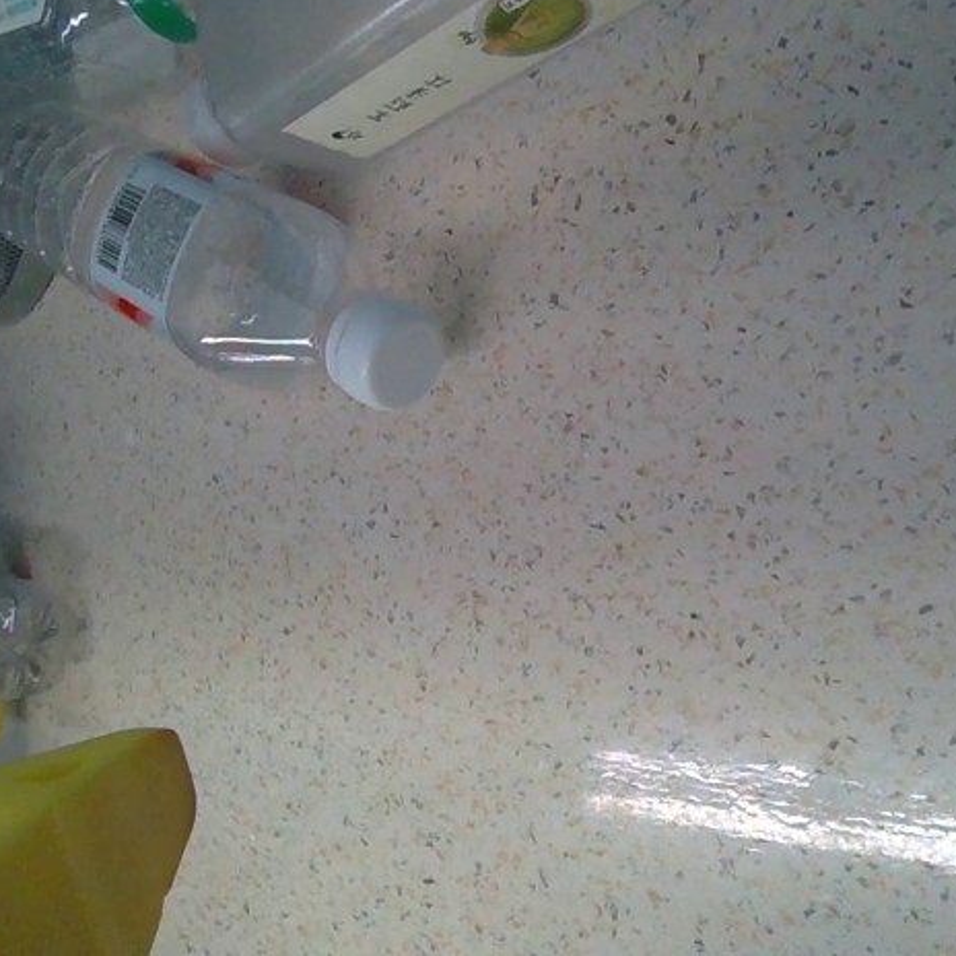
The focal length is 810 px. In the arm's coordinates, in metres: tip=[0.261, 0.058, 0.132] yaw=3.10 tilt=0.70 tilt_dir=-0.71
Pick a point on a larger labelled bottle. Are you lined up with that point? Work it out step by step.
Larger labelled bottle: at (369, 38)
Spot straight below the gripper: (863, 590)
Offset right in the image ≈ -0.107 m
Offset up in the image ≈ 0.138 m
Image right, in the arm's axes = (cos(yaw), sin(yaw)) = (cos(3.10), sin(3.10)) = (-0.999, 0.042)
Image up, in the arm's axes = (-sin(yaw), cos(yaw)) = (-0.042, -0.999)
Move = offset right × image right + offset up × image up = -0.107 × (-0.999, 0.042) + 0.138 × (-0.042, -0.999) = (0.101, -0.142) m
Goal = tip + move = (0.261, 0.058) + (0.101, -0.142) = (0.362, -0.084) m
Length of the move = √(0.101² + (-0.142)²) = 0.174 m
Lined up (within 0.02 m)? 0.174 ≥ 0.02, so no
